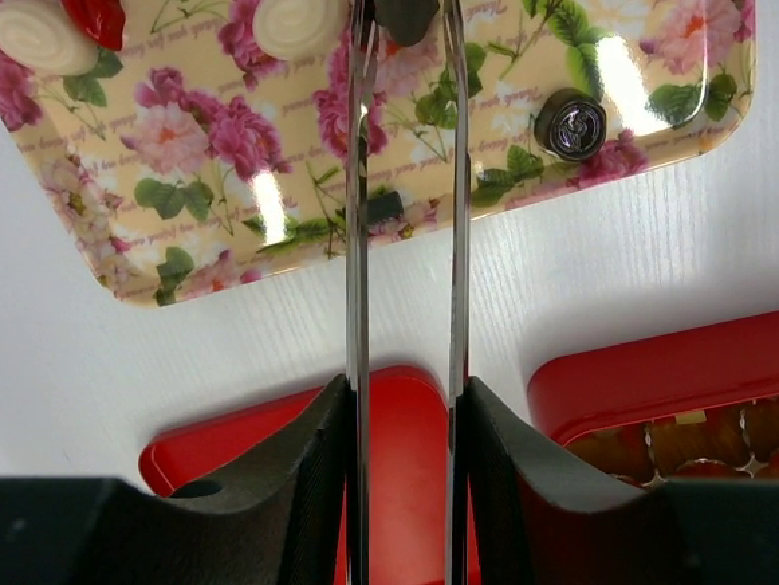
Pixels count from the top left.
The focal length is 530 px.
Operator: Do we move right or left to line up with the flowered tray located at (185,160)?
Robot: Left
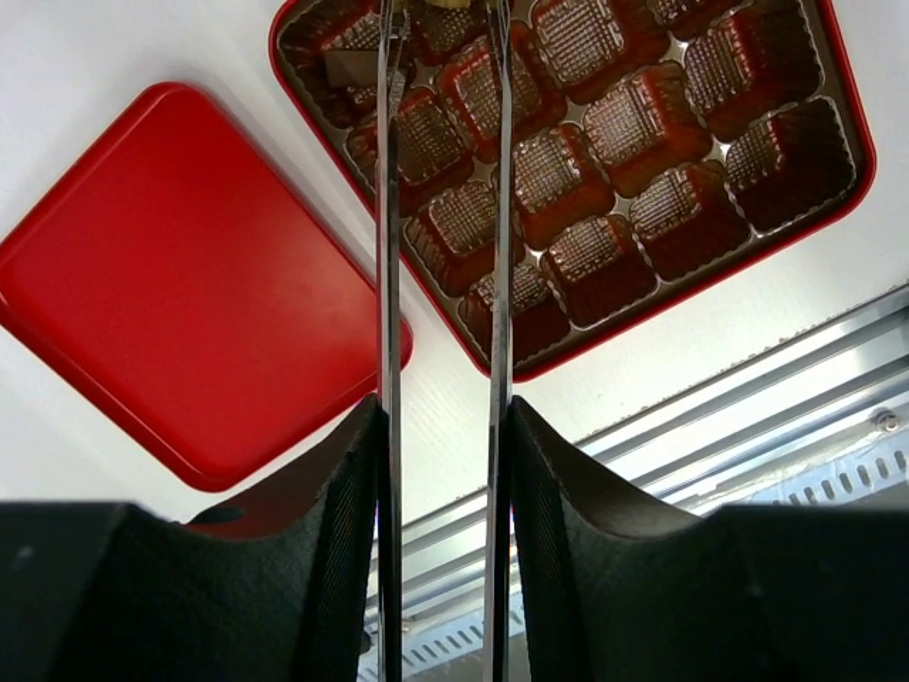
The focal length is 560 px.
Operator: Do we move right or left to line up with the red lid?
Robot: Left
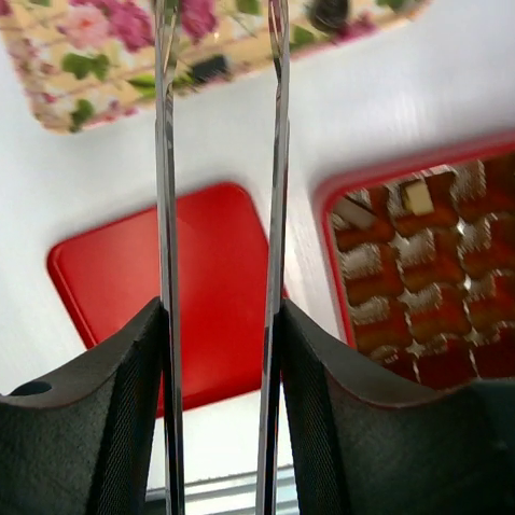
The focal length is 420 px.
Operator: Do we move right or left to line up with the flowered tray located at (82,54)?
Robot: Left
